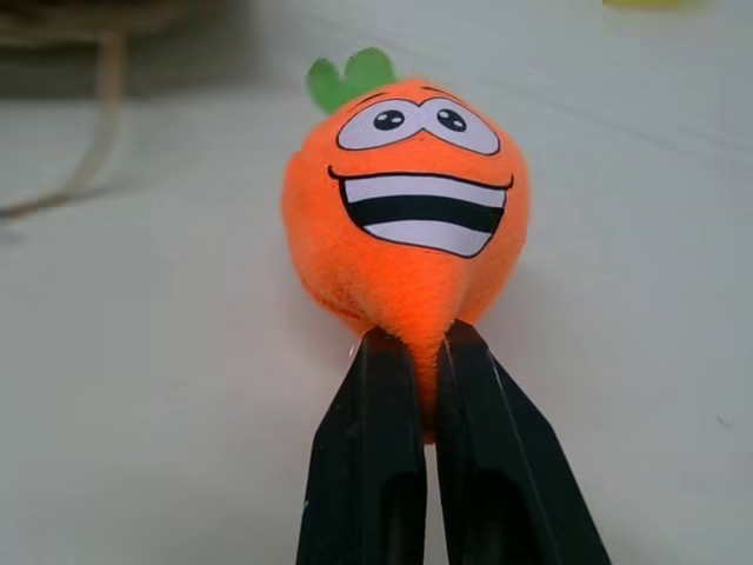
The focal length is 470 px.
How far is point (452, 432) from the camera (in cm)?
6.8
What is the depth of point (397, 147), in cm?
10.4
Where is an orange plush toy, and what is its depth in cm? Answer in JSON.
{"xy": [406, 191], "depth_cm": 9.6}
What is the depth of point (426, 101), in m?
0.12
